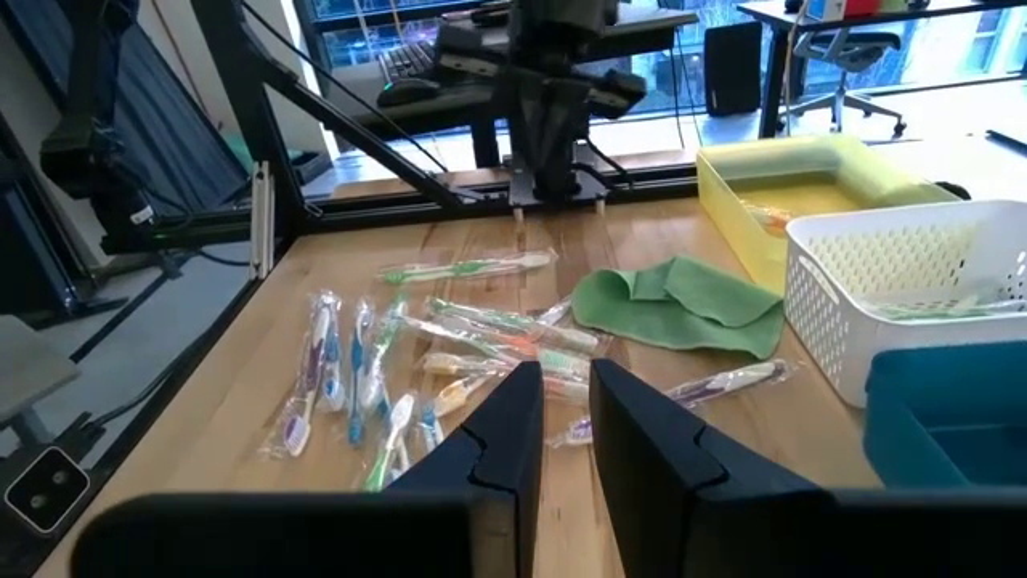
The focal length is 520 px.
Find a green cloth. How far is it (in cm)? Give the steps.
Pixel: (676, 305)
Edges: (580, 281), (782, 326)
Size in the image = sqrt((782 - 580)**2 + (326 - 281)**2) = 207 px
Physical size ~ 18.1 cm
Depth = focal length * physical size / size in the image = 520 * 18.1 / 207 = 45.5 cm
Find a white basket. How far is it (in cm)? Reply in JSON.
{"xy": [921, 256], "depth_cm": 43.9}
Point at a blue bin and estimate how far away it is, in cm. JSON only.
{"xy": [947, 392], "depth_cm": 32.7}
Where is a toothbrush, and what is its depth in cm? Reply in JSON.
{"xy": [405, 407], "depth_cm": 38.8}
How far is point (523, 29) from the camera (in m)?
0.425
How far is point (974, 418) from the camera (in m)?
0.336
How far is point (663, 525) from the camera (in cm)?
6.6
